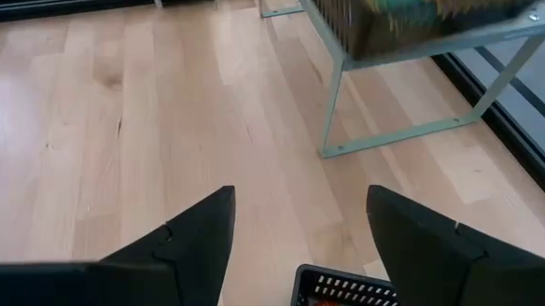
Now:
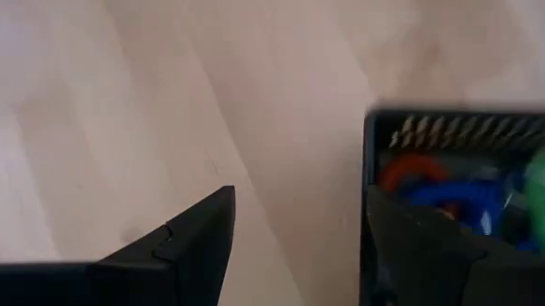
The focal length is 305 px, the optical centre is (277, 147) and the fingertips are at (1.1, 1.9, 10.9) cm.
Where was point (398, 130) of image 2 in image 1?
[318, 281]
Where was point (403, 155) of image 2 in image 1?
[323, 301]
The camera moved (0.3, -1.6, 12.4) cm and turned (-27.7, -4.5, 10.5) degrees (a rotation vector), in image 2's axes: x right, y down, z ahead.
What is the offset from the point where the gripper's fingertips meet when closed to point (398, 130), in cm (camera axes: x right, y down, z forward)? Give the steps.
In image 1: (318, 281)
Lens distortion: small
With the camera's turn undone = (318, 281) rotated by (27.7, 4.5, -10.5) degrees = (348, 116)
Shift in x = 348 − 398 = -50 px
Pixels from centre = 348 − 277 = 71 px
Depth = (focal length × move right − pixels from centre × move ahead) ÷ shift = (305 × 0.3 − 71 × 12.4) ÷ (-50) = (91.5 − 880.4) ÷ (-50) = -788.9 ÷ (-50) = 15.8 cm
Right of the camera = (x − centre x) × depth ÷ focal length = (398 − 277) × 15.8 ÷ 305 = 6.3 cm
Down from the camera = (y − centre y) × depth ÷ focal length = (130 − 147) × 15.8 ÷ 305 = -0.9 cm
From the fingertips = (right, down, depth) − fingertips = (6.3, -0.9, 15.8) − (1.1, 1.9, 10.9) = (5.2, -2.8, 4.9) cm
Is that point where the fingertips would close? no
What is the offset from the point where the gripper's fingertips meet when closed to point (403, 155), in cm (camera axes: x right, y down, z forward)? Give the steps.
In image 1: (323, 301)
Lens distortion: small
With the camera's turn undone = (323, 301) rotated by (27.7, 4.5, -10.5) degrees = (354, 132)
Shift in x = 354 − 403 = -49 px
Pixels from centre = 354 − 277 = 77 px
Depth = (focal length × move right − pixels from centre × move ahead) ÷ shift = (305 × 0.3 − 77 × 12.4) ÷ (-49) = (91.5 − 954.8) ÷ (-49) = -863.3 ÷ (-49) = 17.6 cm
Right of the camera = (x − centre x) × depth ÷ focal length = (403 − 277) × 17.6 ÷ 305 = 7.3 cm
Down from the camera = (y − centre y) × depth ÷ focal length = (155 − 147) × 17.6 ÷ 305 = 0.5 cm
From the fingertips = (right, down, depth) − fingertips = (7.3, 0.5, 17.6) − (1.1, 1.9, 10.9) = (6.2, -1.4, 6.7) cm
Is that point where the fingertips would close? no
